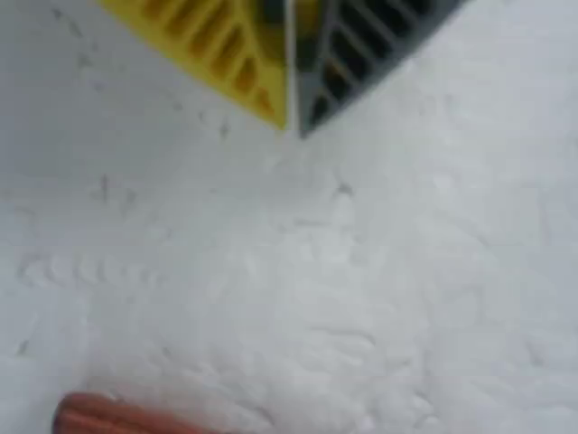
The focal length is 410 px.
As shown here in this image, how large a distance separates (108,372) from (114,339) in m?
0.011

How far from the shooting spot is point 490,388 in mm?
140

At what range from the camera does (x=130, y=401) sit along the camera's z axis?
144mm

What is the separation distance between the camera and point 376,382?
0.142m

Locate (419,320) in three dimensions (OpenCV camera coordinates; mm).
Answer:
(50, 38, 146)

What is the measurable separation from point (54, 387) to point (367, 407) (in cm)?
10.9

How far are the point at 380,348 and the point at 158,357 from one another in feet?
0.258

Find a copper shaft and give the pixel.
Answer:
(108, 418)

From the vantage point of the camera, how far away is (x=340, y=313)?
0.484ft

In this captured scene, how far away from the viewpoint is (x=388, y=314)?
0.482 feet

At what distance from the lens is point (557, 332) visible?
143mm

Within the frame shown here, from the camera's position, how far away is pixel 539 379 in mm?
140

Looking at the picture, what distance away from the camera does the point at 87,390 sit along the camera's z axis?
5.70 inches

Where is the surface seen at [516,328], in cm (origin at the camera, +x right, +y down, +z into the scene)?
(8.3, 4.1, 14.4)

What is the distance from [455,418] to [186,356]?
0.096m
